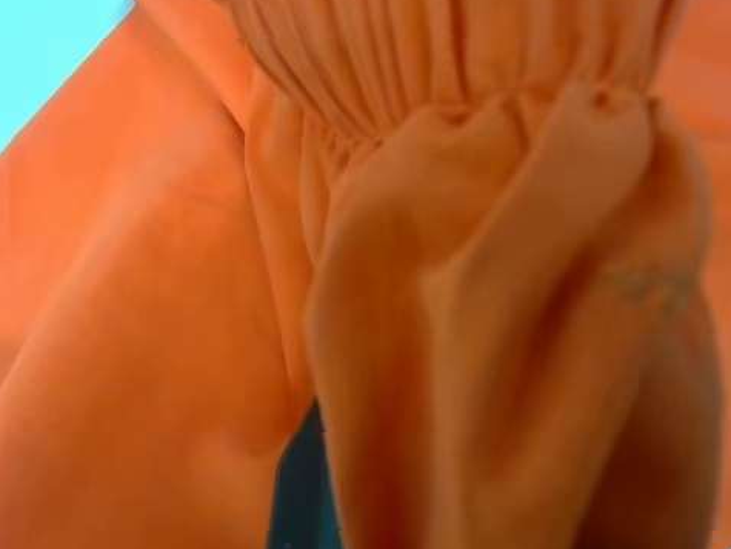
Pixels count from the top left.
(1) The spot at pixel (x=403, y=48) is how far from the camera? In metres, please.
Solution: about 0.071 metres
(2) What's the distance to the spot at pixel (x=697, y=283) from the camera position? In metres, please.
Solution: about 0.081 metres
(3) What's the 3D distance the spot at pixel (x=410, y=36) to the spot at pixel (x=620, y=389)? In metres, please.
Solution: about 0.048 metres
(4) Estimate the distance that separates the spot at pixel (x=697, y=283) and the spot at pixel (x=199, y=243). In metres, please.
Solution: about 0.078 metres
